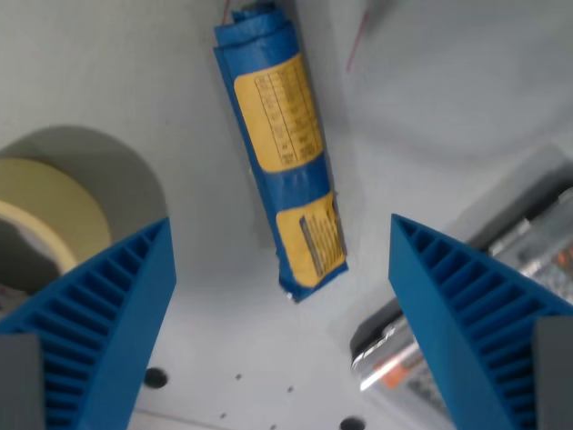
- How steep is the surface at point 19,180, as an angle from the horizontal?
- roughly 88°
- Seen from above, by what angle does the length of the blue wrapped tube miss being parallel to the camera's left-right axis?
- roughly 76°
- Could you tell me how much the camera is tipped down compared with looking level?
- roughly 65°
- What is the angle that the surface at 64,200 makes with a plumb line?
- roughly 1°
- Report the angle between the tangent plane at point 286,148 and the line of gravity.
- roughly 88°
